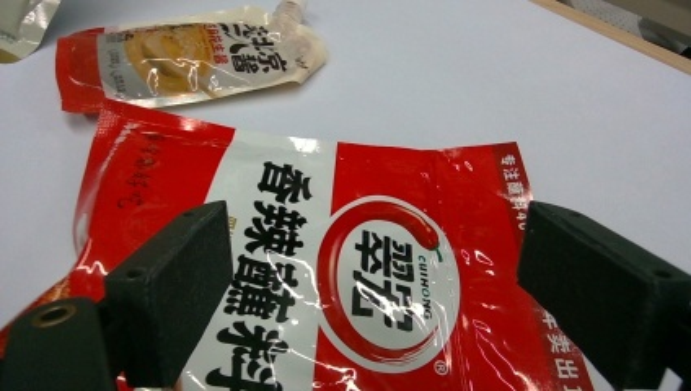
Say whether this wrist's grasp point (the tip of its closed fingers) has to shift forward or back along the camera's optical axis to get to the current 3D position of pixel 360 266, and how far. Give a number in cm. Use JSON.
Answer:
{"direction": "forward", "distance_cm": 4.5}

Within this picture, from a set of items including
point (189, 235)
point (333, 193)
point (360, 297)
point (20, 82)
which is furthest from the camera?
point (20, 82)

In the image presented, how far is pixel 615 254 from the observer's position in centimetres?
6.6

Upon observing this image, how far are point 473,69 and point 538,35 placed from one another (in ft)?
0.326

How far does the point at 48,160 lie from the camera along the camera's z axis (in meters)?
0.178

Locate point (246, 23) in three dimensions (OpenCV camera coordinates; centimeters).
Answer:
(-7.2, -12.6, 26.0)

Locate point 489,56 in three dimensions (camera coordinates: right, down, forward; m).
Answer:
(0.117, -0.112, 0.284)

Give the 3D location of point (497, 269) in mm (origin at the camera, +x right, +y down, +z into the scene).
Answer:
(69, 33, 158)

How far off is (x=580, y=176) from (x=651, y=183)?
0.152ft

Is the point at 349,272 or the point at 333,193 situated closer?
the point at 349,272

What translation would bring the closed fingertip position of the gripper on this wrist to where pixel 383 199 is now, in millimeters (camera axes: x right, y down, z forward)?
(11, -4, 71)

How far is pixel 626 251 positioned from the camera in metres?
0.067

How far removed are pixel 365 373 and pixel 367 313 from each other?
0.075 feet

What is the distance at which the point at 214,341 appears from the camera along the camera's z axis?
12.6 cm

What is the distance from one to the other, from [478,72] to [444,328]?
20.3 centimetres

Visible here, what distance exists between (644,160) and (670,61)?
0.694 feet

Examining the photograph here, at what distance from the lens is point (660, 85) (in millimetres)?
287

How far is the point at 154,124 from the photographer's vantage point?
185 millimetres

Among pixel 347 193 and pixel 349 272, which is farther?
pixel 347 193

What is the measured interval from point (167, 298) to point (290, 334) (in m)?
0.080

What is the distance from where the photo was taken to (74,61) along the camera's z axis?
0.202m

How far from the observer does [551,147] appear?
22.6cm

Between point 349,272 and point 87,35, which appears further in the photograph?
point 87,35

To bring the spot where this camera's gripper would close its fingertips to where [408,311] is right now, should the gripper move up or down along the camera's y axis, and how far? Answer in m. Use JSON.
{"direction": "down", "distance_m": 0.042}

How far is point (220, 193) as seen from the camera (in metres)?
0.161

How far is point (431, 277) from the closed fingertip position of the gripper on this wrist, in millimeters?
61

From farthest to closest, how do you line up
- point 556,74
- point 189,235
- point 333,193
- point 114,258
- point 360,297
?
point 556,74, point 333,193, point 360,297, point 114,258, point 189,235
